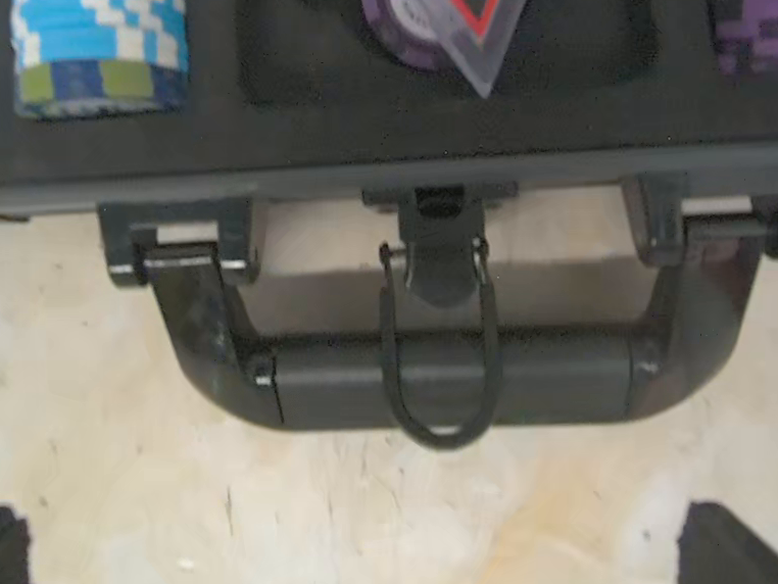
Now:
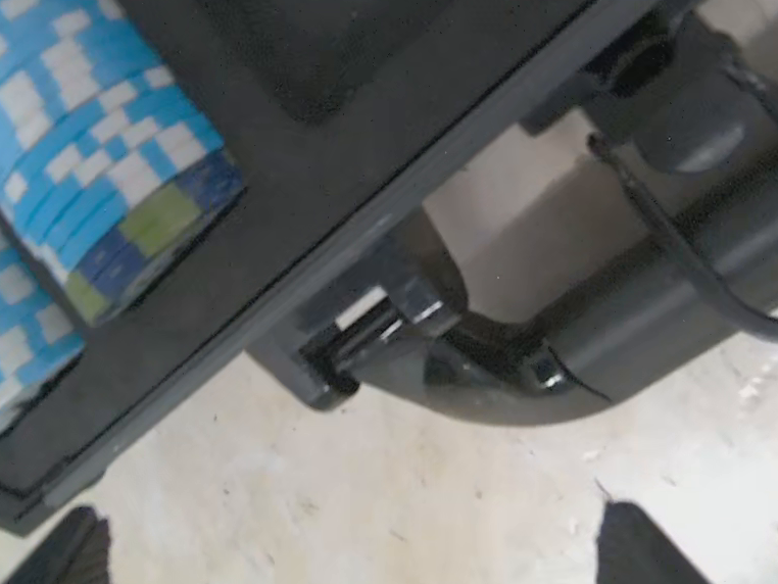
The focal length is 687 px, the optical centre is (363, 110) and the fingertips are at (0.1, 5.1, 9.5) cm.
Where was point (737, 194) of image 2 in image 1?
[438, 337]
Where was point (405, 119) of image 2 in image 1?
[304, 142]
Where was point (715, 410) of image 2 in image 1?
[335, 483]
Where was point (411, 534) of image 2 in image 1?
[65, 450]
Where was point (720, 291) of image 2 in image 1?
[395, 388]
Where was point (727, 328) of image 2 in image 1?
[384, 418]
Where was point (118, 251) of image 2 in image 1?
[88, 75]
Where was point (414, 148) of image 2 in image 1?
[296, 160]
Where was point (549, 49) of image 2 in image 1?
[403, 165]
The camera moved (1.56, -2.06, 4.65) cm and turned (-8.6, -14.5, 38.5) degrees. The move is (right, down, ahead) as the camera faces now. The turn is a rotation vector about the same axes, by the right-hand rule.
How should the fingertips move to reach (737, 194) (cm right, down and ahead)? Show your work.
Match in image 1: (438, 337)
Lens distortion: small, but non-square pixels can throw off triangulation
Estimated depth ≈ 11.2 cm
Right of the camera = (x - centre x) × depth / focal length = (737 - 363) × 11.2 / 687 = 6.1 cm
Down from the camera = (y - centre y) × depth / focal length = (194 - 110) × 11.2 / 687 = 1.4 cm
Offset = (right, down, depth) - fingertips = (6.1, 1.4, 11.2) - (0.1, 5.1, 9.5) = (6.0, -3.7, 1.7) cm
Is that point where the fingertips would close? no
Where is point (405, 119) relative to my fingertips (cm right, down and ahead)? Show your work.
Match in image 1: (304, 142)
Lens distortion: small
Corrected for the turn = (304, 142) rotated by (8.6, 14.5, -38.5) degrees = (466, 19)
Shift in y = 19 - 119 = -100 px
Pixels from centre = 19 - 110 = -91 px
Depth = (focal length × move down - pixels from centre × move ahead) / shift = (687 × (-2.06) - (-91) × 4.65) / (-100) = (-1415.22 - (-423.15)) / (-100) = -992.07 / (-100) = 9.9 cm
Right of the camera = (x - centre x) × depth / focal length = (405 - 363) × 9.9 / 687 = 0.6 cm
Down from the camera = (y - centre y) × depth / focal length = (119 - 110) × 9.9 / 687 = 0.1 cm
Offset = (right, down, depth) - fingertips = (0.6, 0.1, 9.9) - (0.1, 5.1, 9.5) = (0.5, -5.0, 0.4) cm
Is that point where the fingertips would close? no
